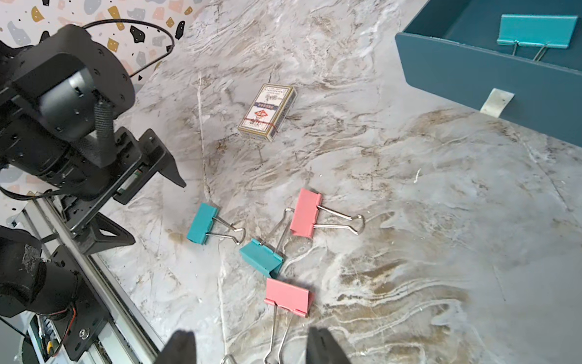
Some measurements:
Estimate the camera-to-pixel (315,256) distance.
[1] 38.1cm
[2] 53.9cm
1
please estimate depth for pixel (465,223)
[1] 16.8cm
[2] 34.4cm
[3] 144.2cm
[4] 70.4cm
2
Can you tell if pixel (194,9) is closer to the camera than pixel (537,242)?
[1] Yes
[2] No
2
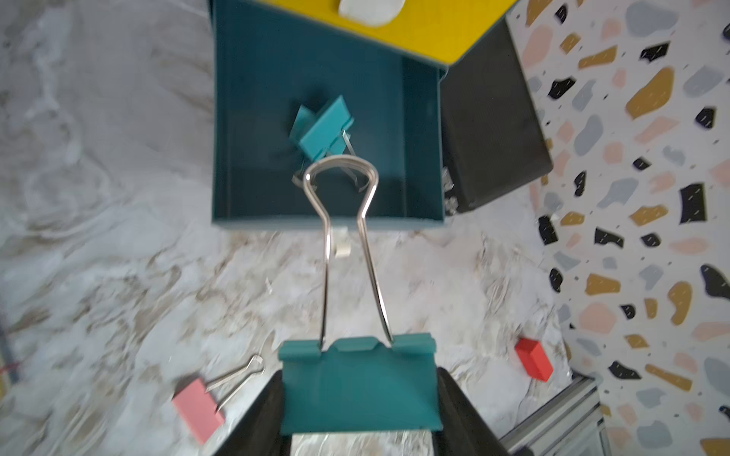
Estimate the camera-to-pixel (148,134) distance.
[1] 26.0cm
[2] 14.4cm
1
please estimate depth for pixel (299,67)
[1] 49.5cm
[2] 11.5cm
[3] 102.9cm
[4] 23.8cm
4
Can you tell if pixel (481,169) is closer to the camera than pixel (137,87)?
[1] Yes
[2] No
2
